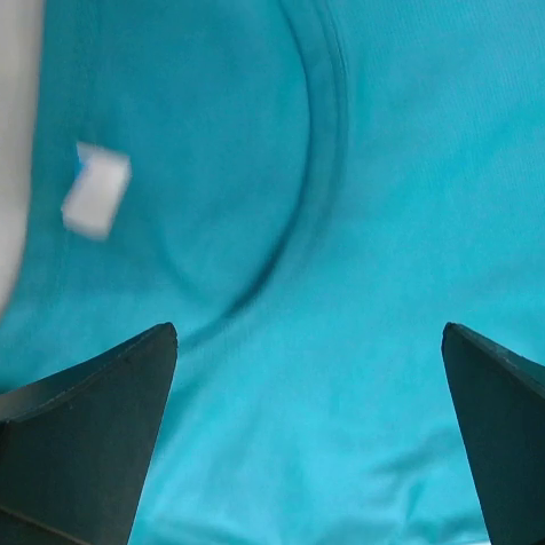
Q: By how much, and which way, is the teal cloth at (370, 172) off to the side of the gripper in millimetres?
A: Right 24 mm.
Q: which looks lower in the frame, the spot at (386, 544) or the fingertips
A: The spot at (386, 544).
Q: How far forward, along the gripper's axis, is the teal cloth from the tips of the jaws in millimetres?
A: Approximately 60 mm.
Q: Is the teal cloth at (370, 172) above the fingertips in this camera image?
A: Yes.
